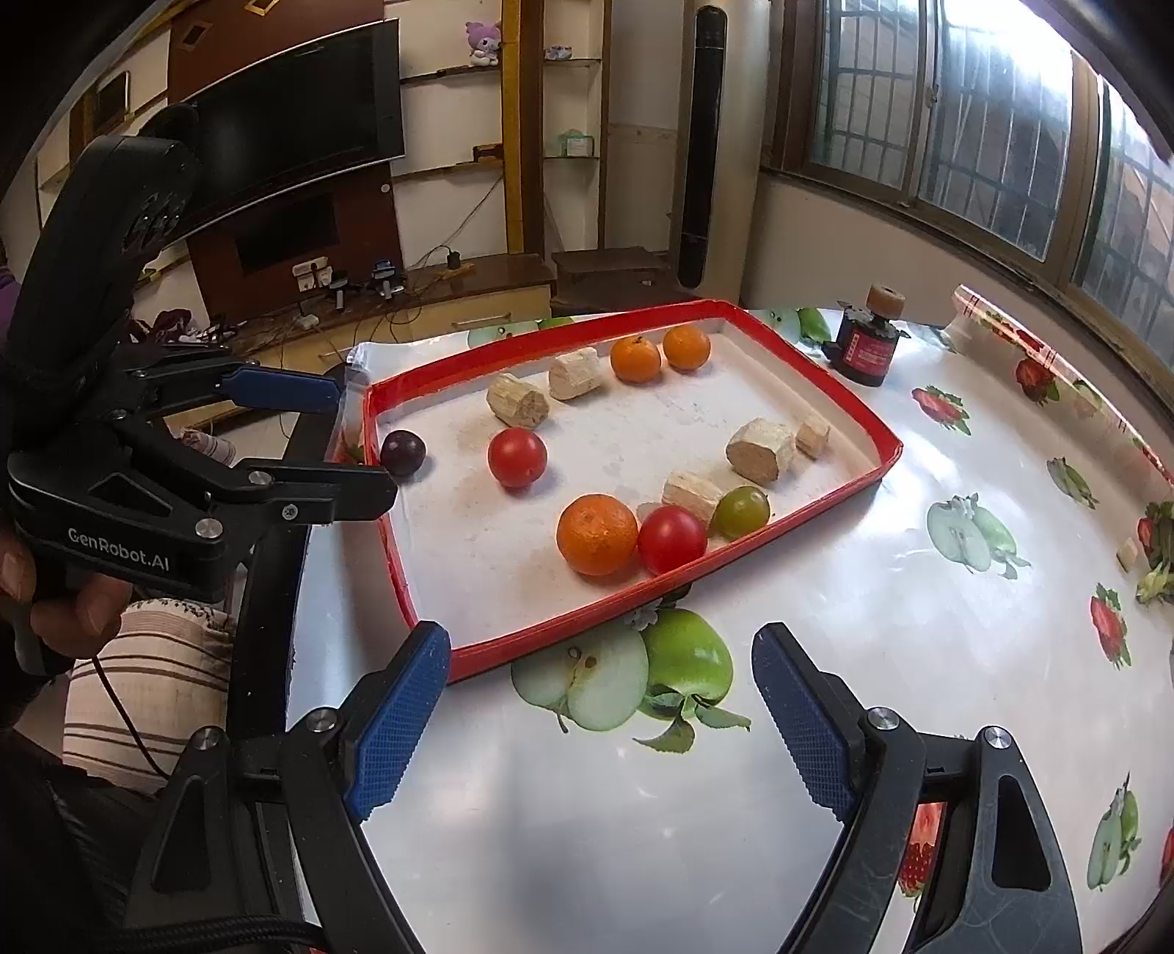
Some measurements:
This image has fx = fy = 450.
in this photo, which way does the red tomato located at (670, 541) have to slide to end up at the small dark fruit located at (405, 452): right or left?
left

width of the red tomato located at (670, 541) more than 7 cm? Write 1 for yes and 0 for no.
0

